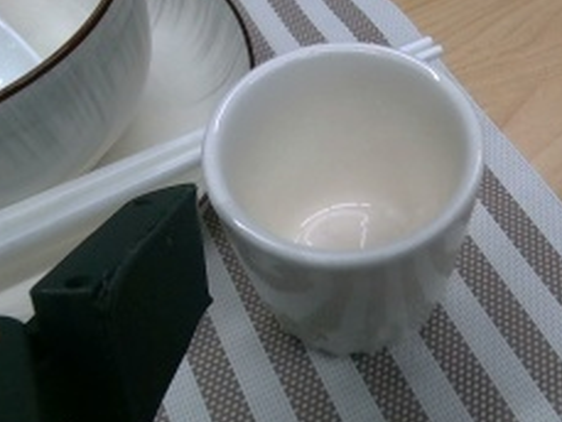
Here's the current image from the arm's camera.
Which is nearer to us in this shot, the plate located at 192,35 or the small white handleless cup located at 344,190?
small white handleless cup

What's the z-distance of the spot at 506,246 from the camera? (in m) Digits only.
0.174

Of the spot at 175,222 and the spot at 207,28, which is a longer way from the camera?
spot at 207,28

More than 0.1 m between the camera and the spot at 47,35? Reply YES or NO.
YES.

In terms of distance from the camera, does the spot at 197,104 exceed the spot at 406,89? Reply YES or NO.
YES.

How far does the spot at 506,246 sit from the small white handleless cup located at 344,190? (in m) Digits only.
0.059

